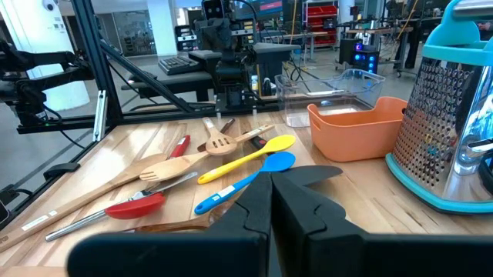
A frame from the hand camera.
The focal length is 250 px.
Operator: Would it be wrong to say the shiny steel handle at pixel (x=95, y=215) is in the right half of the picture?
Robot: Yes.
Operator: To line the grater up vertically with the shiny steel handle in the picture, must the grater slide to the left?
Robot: Yes.
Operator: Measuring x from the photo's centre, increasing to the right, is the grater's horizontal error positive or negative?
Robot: Positive.
